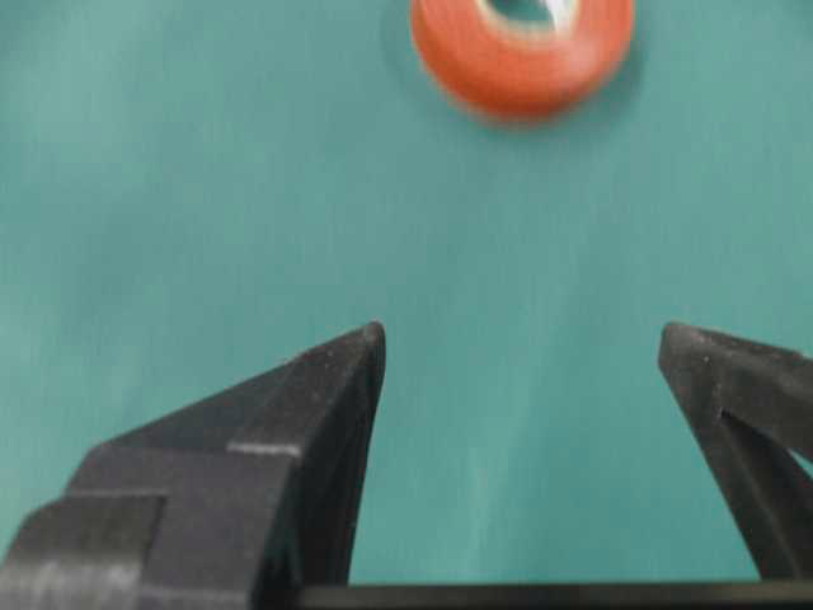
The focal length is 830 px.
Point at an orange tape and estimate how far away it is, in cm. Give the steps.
Pixel: (521, 43)
Edge pixels: (423, 61), (621, 61)
Size in the image = 621 - 423 = 198 px
Real size ≈ 6.6 cm
Distance from the camera = focal length · real size / size in the image = 830 · 6.6 / 198 = 27.7 cm
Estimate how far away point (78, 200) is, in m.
0.26
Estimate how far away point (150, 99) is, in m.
0.27
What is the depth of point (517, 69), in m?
0.27
